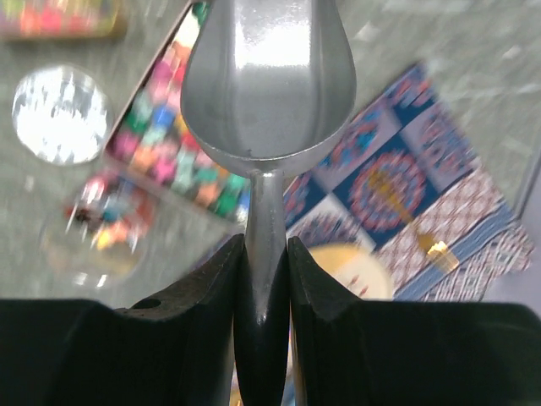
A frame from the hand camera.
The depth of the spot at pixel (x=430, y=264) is 500 mm.
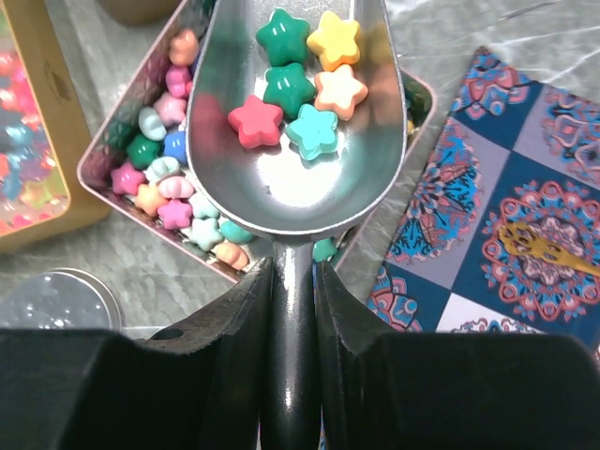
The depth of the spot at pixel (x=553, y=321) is 279 mm.
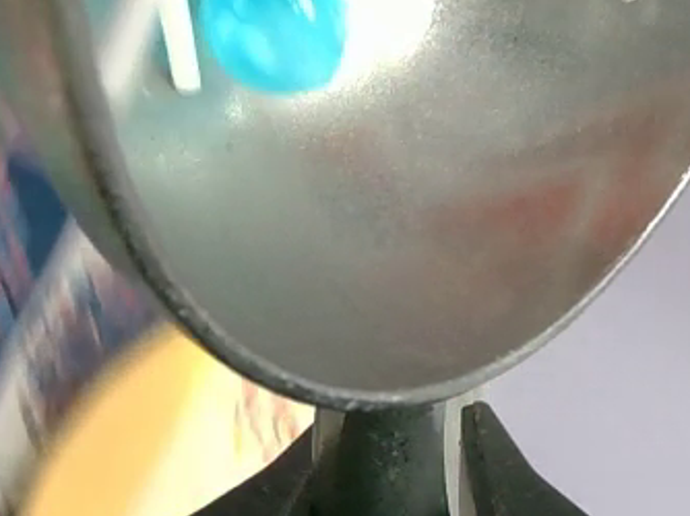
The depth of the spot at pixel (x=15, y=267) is 309 mm.
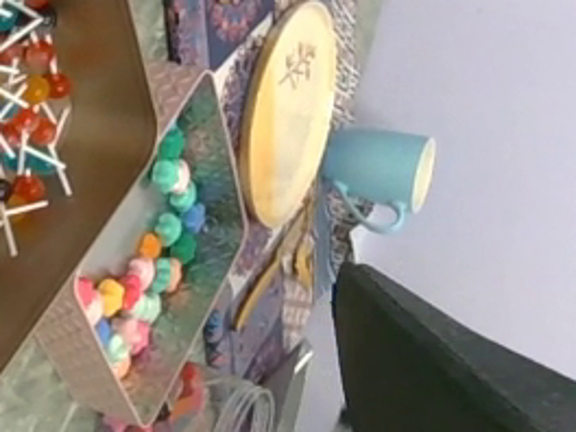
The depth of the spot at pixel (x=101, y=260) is 529 mm.
